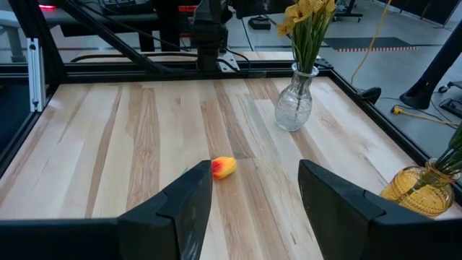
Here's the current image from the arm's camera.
- sideways offset of the amber vase at (x=419, y=188) from fingertips: Right 188 mm
- the orange tulip offset left or right: Left 29 mm
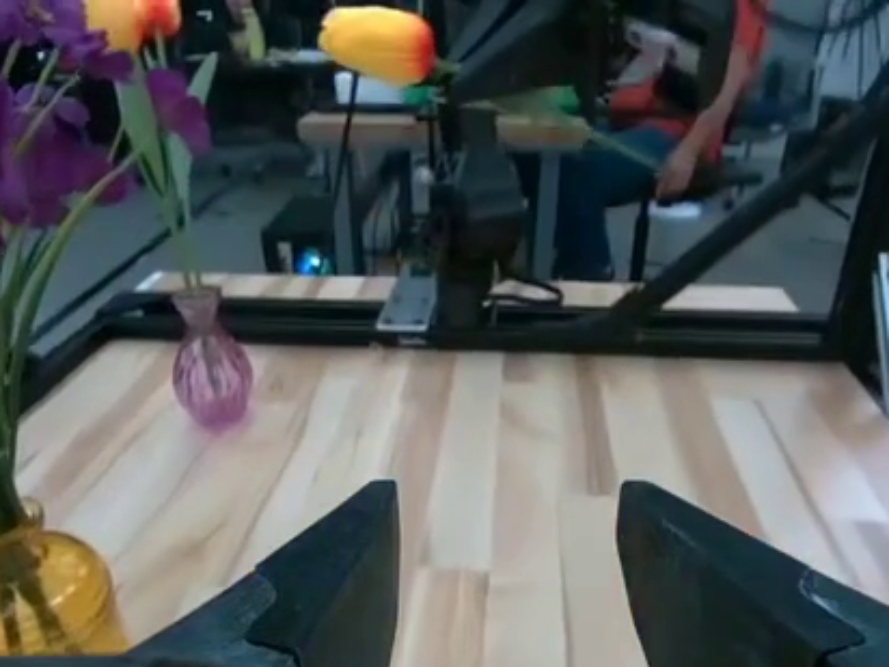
- sideways offset of the amber vase at (x=29, y=605) from fingertips: Left 181 mm
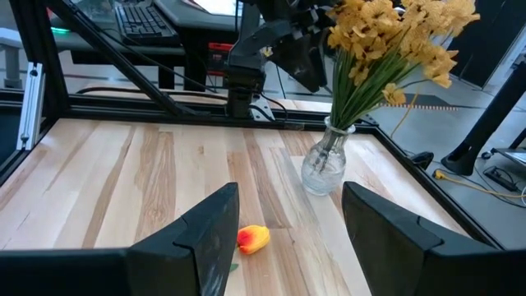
- sideways offset of the orange tulip from fingertips: Left 30 mm
